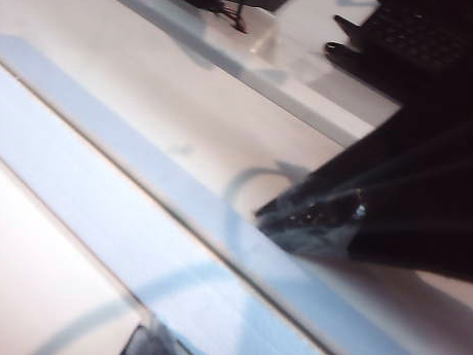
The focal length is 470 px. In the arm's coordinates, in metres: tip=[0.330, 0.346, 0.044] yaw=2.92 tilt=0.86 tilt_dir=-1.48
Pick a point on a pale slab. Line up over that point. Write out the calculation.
Pale slab: at (64, 175)
Going straight down, the gripper lands at: (158, 332)
Error right in the image: about -0.028 m
Error up in the image: about 0.036 m
Image right, in the arm's axes = (cos(yaw), sin(yaw)) = (cos(2.92), sin(2.92)) = (-0.976, 0.220)
Image up, in the arm's axes = (-sin(yaw), cos(yaw)) = (-0.220, -0.976)
Move = error right * image right + error up * image up = -0.028 * (-0.976, 0.220) + 0.036 * (-0.220, -0.976) = (0.019, -0.041) m
Goal = tip + move = (0.330, 0.346) + (0.019, -0.041) = (0.349, 0.305) m
Distance to move = sqrt(0.019^2 + (-0.041)^2) = 0.045 m
Lined up before the move (within 0.02 m)? 0.045 >= 0.02, so no
